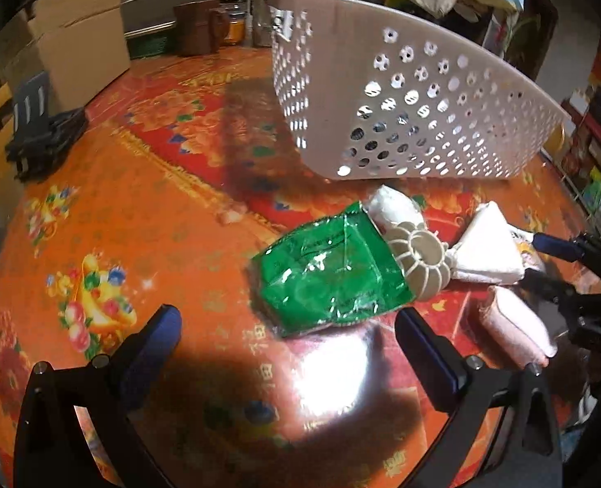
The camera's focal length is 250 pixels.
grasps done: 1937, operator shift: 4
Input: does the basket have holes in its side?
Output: yes, its side is full of holes.
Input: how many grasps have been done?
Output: 1937 grasps
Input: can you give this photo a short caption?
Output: gripper reaching over a cluttered, colorful table
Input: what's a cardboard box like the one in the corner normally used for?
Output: it's normally used for storing or shipping things.
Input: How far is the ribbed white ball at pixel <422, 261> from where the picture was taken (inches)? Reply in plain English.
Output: The ribbed white ball at pixel <422, 261> has a depth from the camera of 4.4 in.
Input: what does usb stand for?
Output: universal serial bus
